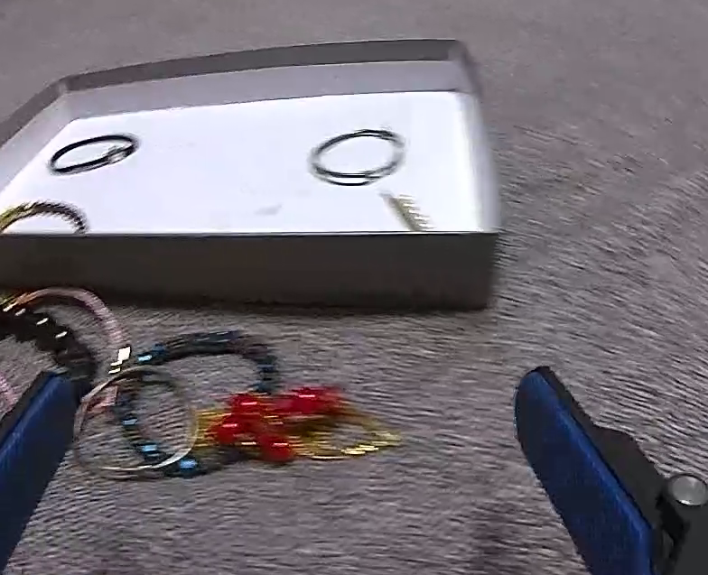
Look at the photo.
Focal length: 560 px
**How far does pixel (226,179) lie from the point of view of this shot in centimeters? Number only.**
29

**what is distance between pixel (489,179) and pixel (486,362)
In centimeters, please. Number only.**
8

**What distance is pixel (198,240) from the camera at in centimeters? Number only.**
19

